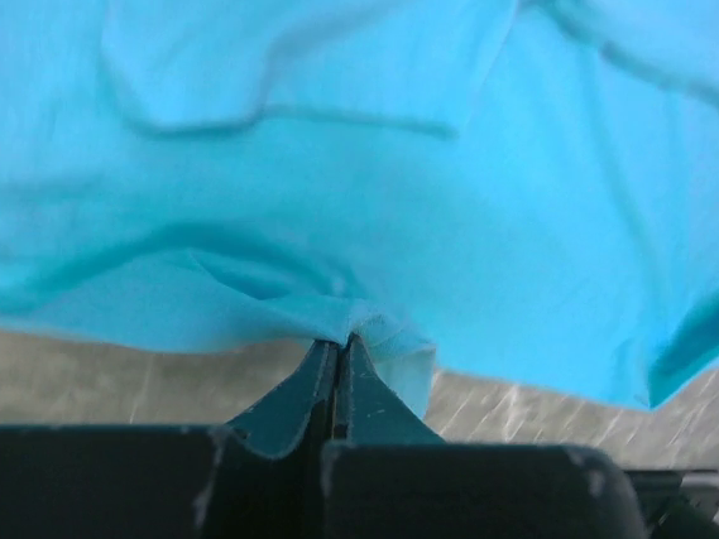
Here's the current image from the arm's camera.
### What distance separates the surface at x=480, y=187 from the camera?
26.6cm.

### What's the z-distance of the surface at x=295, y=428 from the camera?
7.8cm.

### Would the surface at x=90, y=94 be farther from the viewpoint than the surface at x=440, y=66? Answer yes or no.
No.

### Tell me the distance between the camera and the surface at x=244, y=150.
20.8cm.

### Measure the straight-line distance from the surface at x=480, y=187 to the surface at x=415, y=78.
6.8cm.

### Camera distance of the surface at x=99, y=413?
21.1cm.

